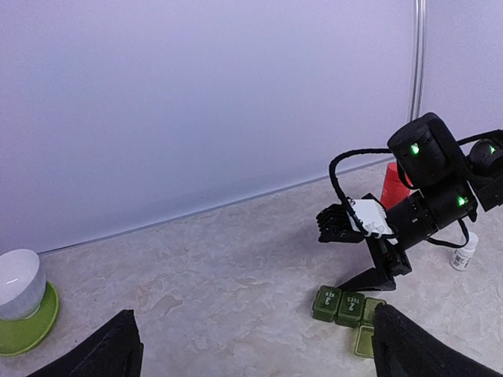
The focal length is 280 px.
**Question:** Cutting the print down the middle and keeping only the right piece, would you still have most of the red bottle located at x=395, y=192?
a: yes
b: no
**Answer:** a

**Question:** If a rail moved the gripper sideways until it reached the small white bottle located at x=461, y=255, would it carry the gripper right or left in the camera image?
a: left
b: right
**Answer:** b

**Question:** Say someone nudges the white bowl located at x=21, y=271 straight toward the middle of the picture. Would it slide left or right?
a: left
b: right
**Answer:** b

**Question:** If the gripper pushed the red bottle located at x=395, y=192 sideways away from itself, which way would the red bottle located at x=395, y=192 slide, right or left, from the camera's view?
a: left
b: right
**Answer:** b

